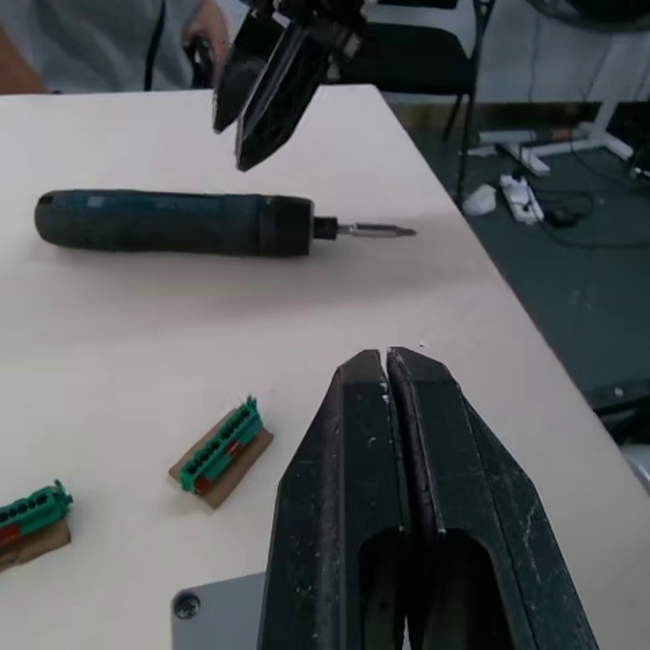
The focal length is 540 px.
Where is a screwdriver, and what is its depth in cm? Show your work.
Location: (94, 220)
Opposite edges: (35, 217), (413, 231)
Size in pixels = sqrt((413 - 35)^2 + (231 - 217)^2) = 378 px
Actual size: about 22.8 cm
Distance = focal length * actual size / size in pixels = 540 * 22.8 / 378 = 32.6 cm
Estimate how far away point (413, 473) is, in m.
0.065
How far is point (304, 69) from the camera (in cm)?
27.2
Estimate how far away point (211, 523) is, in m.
0.215
